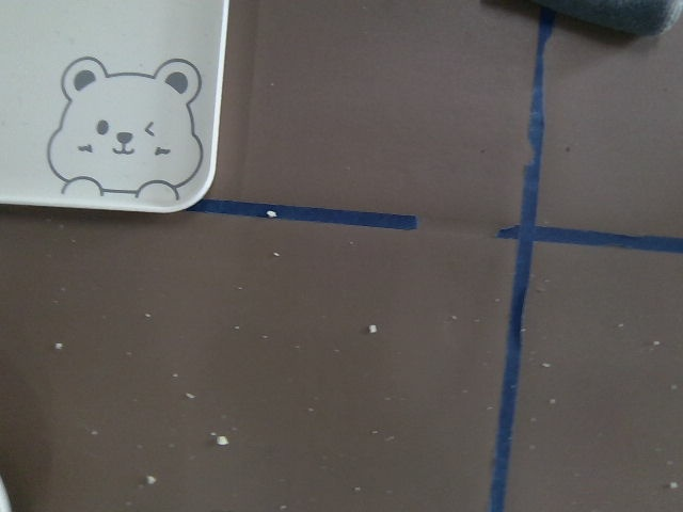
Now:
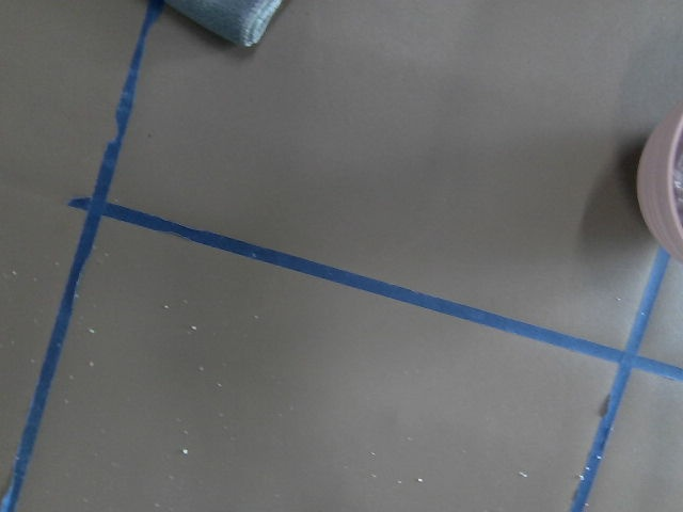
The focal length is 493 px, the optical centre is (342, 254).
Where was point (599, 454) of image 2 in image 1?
out of view
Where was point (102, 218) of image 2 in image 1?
[535, 243]
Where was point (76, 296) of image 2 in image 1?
[522, 330]
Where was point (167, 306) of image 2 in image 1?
[621, 324]
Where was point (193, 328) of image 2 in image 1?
[656, 343]
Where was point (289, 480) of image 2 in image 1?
out of view
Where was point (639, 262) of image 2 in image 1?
out of view
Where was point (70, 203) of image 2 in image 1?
[499, 234]
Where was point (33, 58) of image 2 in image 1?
[436, 99]
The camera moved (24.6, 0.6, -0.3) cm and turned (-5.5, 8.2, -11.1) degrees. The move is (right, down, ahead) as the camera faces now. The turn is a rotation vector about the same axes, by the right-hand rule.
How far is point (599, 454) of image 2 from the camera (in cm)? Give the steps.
In image 1: out of view, so can't triangulate
Depth by eye ~ 37.0 cm
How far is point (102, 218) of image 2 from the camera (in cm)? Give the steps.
In image 1: (535, 243)
Lens distortion: small
Corrected for the turn = (535, 243) rotated by (5.5, -8.2, 11.1) degrees = (461, 226)
Disparity in x = 461 - 102 = 359 px
Pixels from centre = 461 - 342 = 119 px
Depth = (focal length * move right - pixels from centre * move ahead) / disparity = (493 * 24.6 - 119 * (-0.3)) / 359 = (12127.8 - (-35.7)) / 359 = 12163.5 / 359 = 33.9 cm
